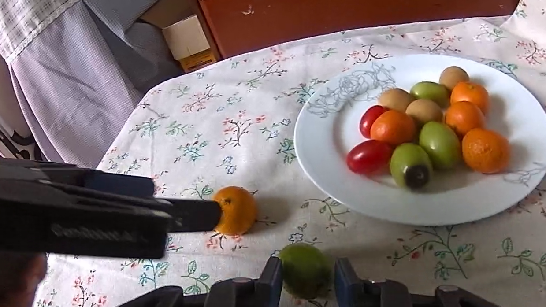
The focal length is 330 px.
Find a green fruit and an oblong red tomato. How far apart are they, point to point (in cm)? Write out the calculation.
Green fruit: at (410, 165), depth ≈ 18.8 cm
Oblong red tomato: at (369, 157), depth ≈ 21.2 cm
Offset across the image ≈ 2.2 cm
Depth offset = 21.2 - 18.8 = 2.4 cm
Distance = sqrt(offset across the image^2 + depth offset^2) = sqrt(2.2^2 + 2.4^2) = 3.3 cm
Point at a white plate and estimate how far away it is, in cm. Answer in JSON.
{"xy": [459, 195], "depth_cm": 18.7}
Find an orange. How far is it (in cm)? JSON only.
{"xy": [486, 149], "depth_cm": 18.3}
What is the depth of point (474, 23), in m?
0.326
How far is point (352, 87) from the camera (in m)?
0.294
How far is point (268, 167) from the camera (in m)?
0.264
